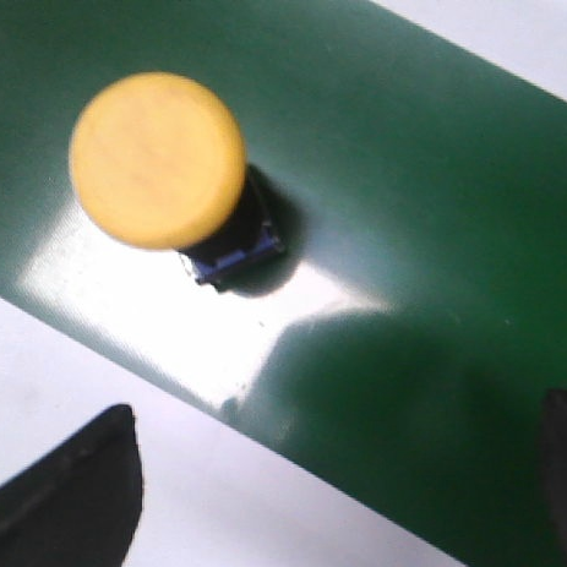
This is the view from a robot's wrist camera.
For a two-finger grasp, how wide is the yellow button at (157, 153)? (Unit: inches) Return JSON. -> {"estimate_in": 1.4}
Camera distance of the yellow button at (157, 153)? (Unit: inches) Return JSON. -> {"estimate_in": 4.7}
